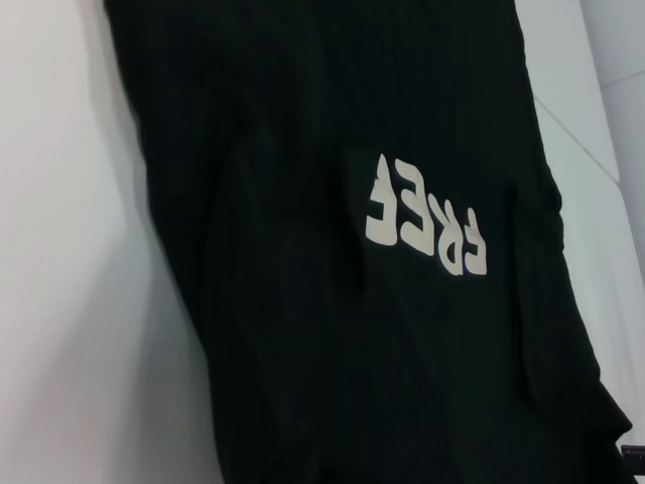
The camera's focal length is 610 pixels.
Prompt: please estimate depth for the shirt @ (301,202)
Roughly is fine. Reply in plain English.
Response: About 25 cm.

Prompt: How much distance separates the camera from the surface at (472,139)? Roughly is fine. Reply in plain English.
Response: I'd estimate 43 cm.

Prompt: How far from the camera would you say the surface at (590,322) is? Roughly is fine. Reply in plain English.
Response: Maybe 57 cm.

Prompt: The surface at (430,184) is it farther from camera than the surface at (628,72)? (yes/no)
Response: no

Prompt: Say the depth of the surface at (642,258). Roughly is fine. Reply in plain English.
Response: Roughly 83 cm from the viewpoint.

Prompt: From this vantage point, how far off is the surface at (385,250)? Roughly is fine. Reply in plain English.
Response: It's 30 cm away.

